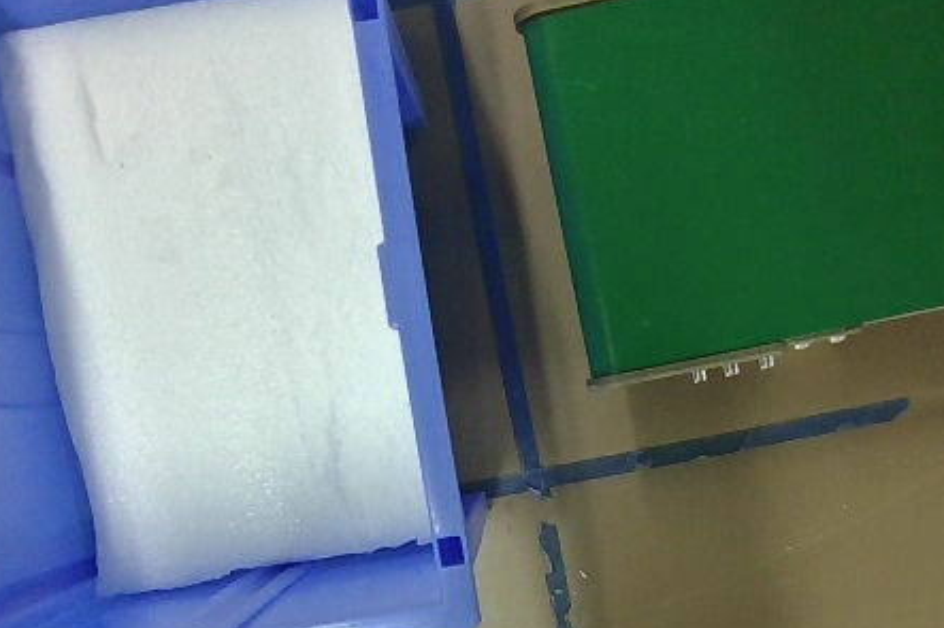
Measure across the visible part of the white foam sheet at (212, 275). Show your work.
Real size ≈ 25.3 cm
Edges: (169, 6), (259, 563)
Size in pixels = √((259 − 169)² + (563 − 6)²) = 564 px
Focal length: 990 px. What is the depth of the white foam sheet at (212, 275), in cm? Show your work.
Distance from the camera = focal length × real size ÷ size in pixels = 990 × 25.3 ÷ 564 = 44.4 cm
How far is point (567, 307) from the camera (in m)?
0.476
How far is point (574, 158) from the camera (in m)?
0.404
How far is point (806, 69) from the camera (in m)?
0.401
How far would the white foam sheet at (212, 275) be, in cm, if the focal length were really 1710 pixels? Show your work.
Distance from the camera = focal length × real size ÷ size in pixels = 1710 × 25.3 ÷ 564 = 76.7 cm
